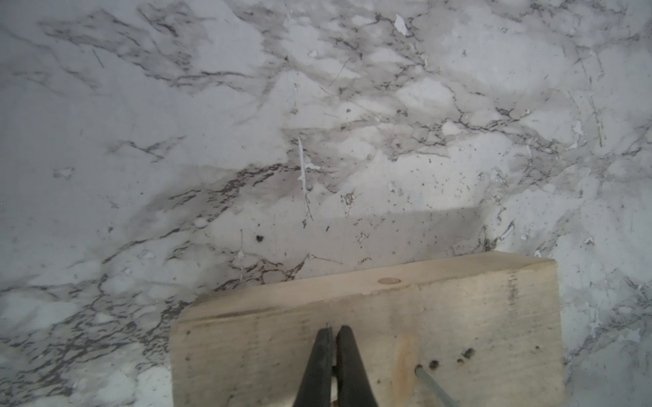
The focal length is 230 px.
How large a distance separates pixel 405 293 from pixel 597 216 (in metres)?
0.187

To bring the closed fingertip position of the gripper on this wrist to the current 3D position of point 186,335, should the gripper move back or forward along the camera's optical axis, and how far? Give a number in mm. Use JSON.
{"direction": "back", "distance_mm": 21}

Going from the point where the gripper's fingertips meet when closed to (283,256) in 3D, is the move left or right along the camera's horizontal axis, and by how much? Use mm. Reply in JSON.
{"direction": "left", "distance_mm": 23}

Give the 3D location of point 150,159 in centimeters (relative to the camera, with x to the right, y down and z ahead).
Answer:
(-7.8, -1.9, 9.9)

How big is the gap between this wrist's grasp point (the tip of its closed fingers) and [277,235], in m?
0.049

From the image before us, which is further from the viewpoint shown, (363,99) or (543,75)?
(543,75)

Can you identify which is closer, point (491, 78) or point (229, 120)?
point (229, 120)

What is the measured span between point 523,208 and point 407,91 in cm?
10.7

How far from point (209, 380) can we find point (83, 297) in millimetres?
69

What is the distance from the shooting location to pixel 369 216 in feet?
0.411

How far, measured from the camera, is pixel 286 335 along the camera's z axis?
80 millimetres

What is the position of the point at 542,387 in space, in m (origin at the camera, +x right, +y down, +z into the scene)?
(0.107, 0.084, 0.114)

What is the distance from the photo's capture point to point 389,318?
0.088 meters

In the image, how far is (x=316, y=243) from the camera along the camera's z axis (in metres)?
0.119

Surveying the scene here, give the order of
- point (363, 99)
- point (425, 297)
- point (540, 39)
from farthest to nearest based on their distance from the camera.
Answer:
point (540, 39), point (363, 99), point (425, 297)

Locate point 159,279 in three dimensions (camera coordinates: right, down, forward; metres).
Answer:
(-0.076, 0.030, 0.102)

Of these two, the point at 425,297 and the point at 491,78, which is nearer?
the point at 425,297

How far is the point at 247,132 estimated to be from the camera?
0.108 m

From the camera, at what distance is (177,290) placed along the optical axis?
10.4 centimetres

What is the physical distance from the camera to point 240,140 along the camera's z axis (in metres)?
0.108

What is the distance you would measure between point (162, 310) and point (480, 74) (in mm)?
208

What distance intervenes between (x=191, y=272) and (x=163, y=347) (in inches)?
1.31

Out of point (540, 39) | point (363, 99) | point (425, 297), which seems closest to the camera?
point (425, 297)

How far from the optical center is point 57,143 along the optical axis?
91mm

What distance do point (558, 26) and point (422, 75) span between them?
0.111 meters

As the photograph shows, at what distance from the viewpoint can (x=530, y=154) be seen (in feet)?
0.496

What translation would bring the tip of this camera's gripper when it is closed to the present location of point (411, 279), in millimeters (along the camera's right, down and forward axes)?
(36, -21, 4)
